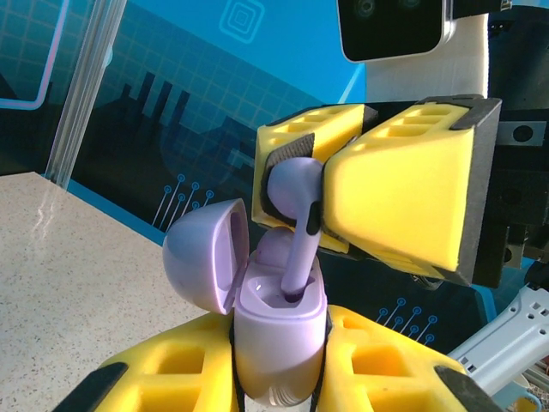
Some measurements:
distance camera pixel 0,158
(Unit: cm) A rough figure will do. 64 centimeters.
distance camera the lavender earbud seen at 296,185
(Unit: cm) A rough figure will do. 8 centimeters.
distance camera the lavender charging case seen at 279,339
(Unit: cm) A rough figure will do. 6 centimeters.
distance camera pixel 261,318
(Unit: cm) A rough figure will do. 6 centimeters.
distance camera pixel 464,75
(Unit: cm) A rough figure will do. 14 centimeters.
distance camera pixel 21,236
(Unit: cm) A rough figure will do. 53 centimeters.
